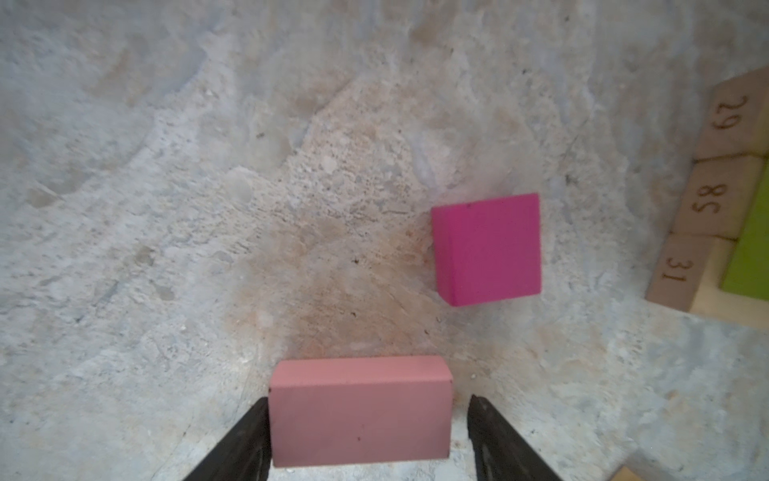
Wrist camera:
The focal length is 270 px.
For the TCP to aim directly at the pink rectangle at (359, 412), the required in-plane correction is 0.3 cm to the left and 0.7 cm up.
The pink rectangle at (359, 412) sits 8.7 cm from the camera.
